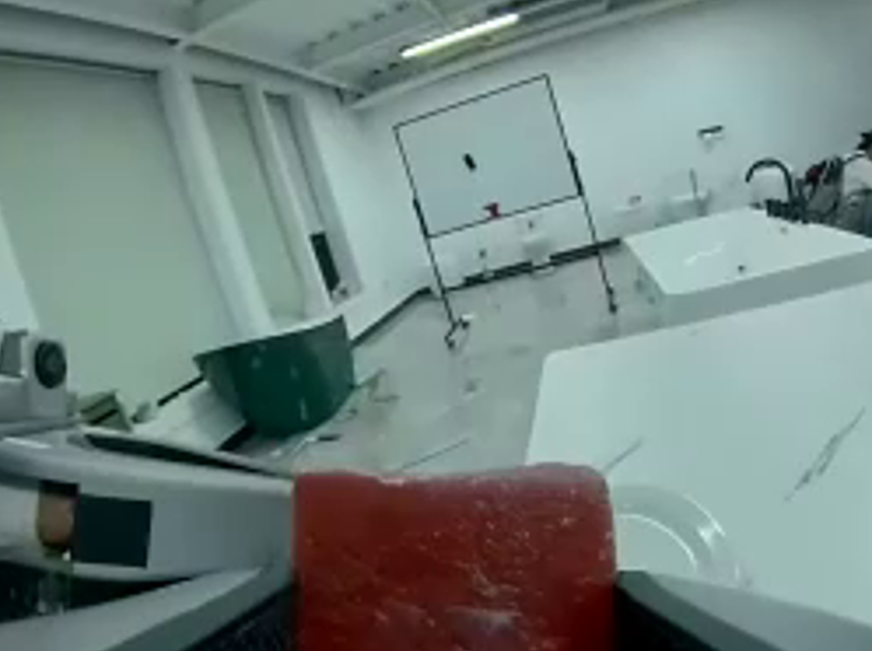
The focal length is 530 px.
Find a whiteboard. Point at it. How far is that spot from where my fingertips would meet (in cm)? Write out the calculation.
Where the fingertips would meet: at (432, 569), depth: about 10.7 cm
Whiteboard: at (485, 159), depth: about 384.2 cm
Forward = object depth - fingertip depth = 384.2 - 10.7 = 373.5 cm
Right of the fingertips: about 15.7 cm
Down from the fingertips: about -125.5 cm
Total distance = sqrt(forward^2 + right^2 + down^2) = sqrt(373.5^2 + 15.7^2 + (-125.5)^2) = 394.3 cm
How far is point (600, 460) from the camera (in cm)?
52.8
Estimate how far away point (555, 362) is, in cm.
84.1
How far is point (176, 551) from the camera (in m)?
0.13
